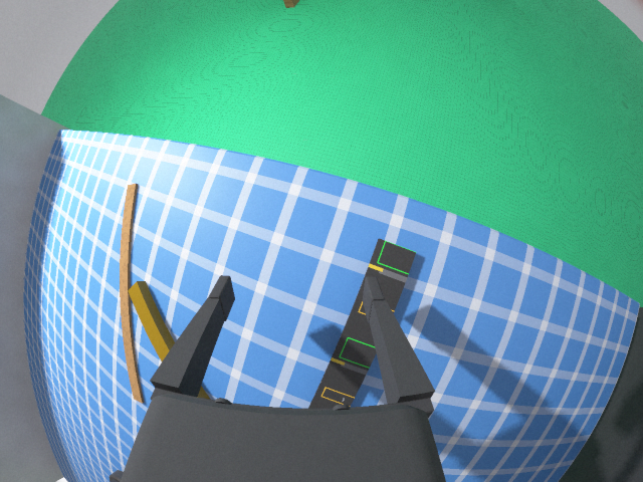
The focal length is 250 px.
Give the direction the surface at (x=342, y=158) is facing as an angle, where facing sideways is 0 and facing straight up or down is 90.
approximately 90°
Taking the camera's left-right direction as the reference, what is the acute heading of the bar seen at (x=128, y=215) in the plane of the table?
approximately 89°
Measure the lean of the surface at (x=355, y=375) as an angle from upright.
approximately 90°
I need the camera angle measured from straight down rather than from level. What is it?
approximately 10°
